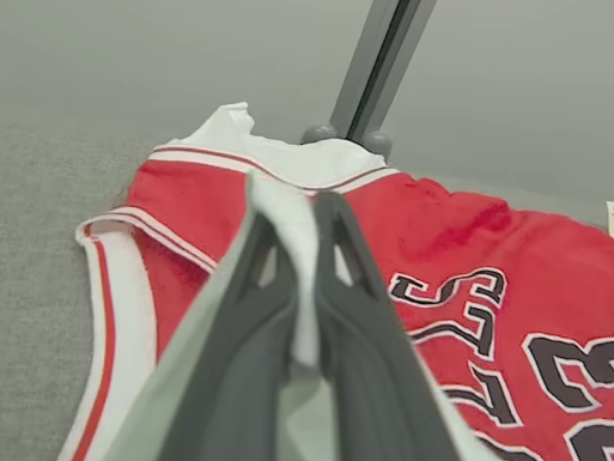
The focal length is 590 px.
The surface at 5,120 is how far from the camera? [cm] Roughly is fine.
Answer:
34 centimetres
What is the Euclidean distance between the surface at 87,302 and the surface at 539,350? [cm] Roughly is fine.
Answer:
21 centimetres
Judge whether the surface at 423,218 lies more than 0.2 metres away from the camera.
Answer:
yes
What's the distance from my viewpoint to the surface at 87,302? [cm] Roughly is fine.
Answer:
25 centimetres
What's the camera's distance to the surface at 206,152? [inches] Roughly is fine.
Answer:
13 inches
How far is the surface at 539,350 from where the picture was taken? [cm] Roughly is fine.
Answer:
28 centimetres
